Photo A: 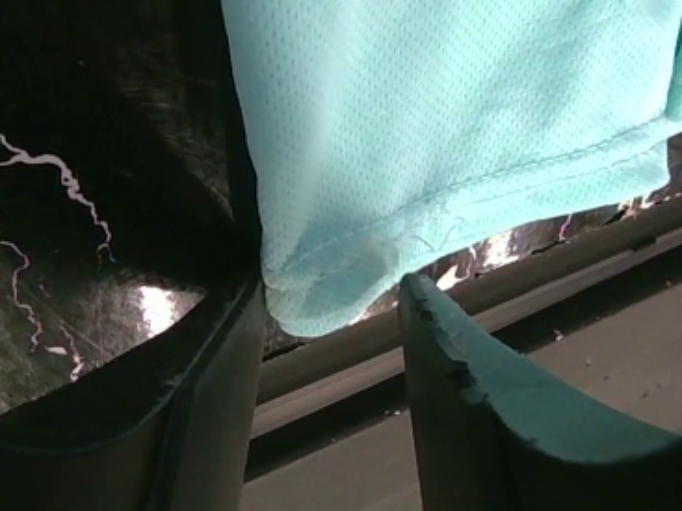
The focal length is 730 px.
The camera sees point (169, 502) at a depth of 0.08m.
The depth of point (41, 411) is 0.08m.
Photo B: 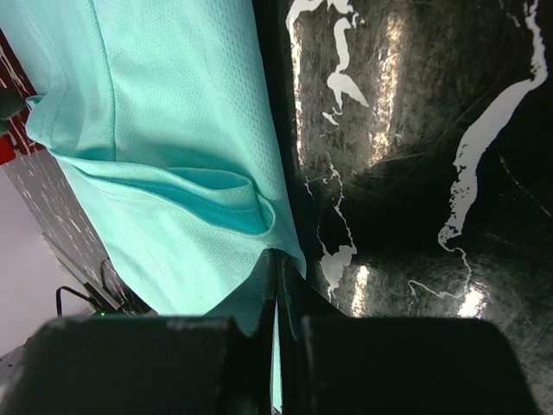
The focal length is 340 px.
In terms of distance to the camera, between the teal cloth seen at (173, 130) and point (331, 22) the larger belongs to the teal cloth seen at (173, 130).
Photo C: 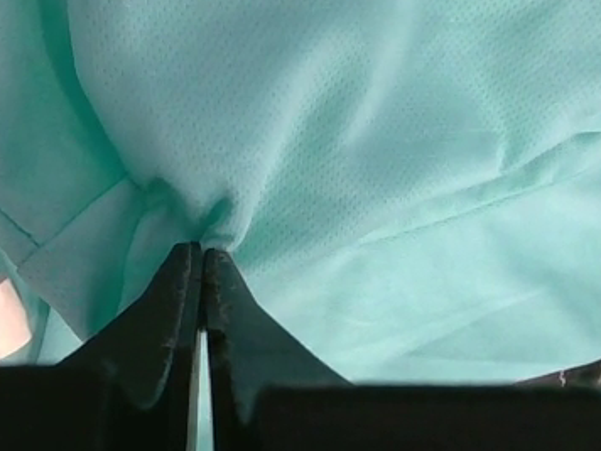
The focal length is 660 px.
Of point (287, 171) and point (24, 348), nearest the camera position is point (287, 171).
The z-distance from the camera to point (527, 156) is 0.18m.
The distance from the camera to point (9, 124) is 0.14m.
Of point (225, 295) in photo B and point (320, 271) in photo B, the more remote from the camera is point (225, 295) in photo B.
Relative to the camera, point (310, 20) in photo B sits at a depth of 0.09m.
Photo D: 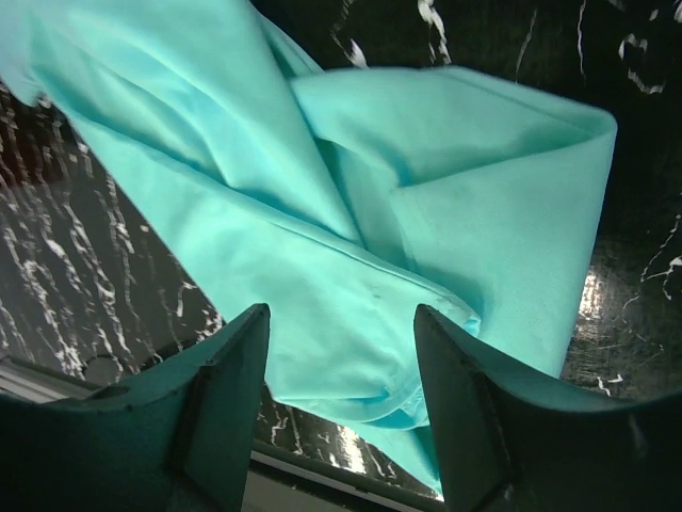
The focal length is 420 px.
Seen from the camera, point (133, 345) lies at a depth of 0.41m.
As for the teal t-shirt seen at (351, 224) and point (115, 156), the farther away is point (115, 156).
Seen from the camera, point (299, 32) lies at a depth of 0.21m.
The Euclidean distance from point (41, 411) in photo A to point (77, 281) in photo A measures 0.06m.
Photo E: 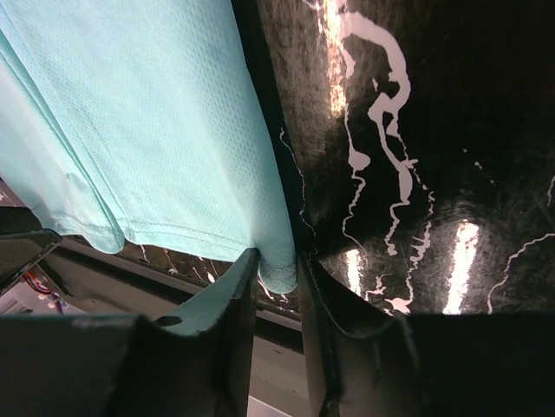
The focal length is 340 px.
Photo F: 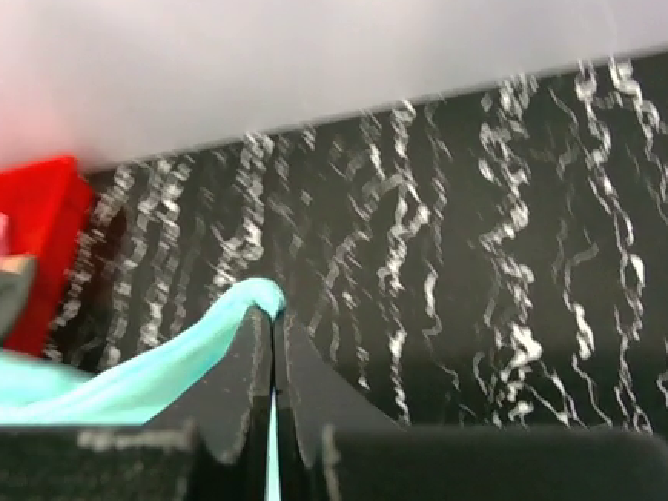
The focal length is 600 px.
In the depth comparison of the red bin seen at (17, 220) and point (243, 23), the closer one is point (243, 23).
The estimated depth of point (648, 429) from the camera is 0.53m.
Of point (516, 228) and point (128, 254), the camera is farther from point (128, 254).
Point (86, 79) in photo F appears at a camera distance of 0.79m.
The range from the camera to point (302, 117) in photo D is 0.21m.
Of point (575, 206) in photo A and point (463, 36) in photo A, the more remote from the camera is point (575, 206) in photo A.
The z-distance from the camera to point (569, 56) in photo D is 0.16m.
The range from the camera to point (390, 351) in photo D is 0.24m.
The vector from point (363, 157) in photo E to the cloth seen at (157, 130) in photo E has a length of 0.08m.
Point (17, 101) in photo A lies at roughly 0.10m from the camera.
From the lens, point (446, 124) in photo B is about 0.08m away.
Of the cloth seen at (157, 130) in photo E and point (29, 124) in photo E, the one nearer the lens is the cloth seen at (157, 130) in photo E.
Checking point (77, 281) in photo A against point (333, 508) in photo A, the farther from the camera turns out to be point (333, 508) in photo A.
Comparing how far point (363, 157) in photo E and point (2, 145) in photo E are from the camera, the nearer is point (363, 157) in photo E.
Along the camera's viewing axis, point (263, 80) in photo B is 0.11m out.
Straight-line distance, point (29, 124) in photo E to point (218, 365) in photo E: 0.19m.
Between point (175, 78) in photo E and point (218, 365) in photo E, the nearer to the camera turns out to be point (218, 365) in photo E.
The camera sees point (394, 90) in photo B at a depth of 0.08m.
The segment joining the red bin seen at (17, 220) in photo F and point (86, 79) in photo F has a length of 0.32m.
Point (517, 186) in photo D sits 0.17m from the camera.
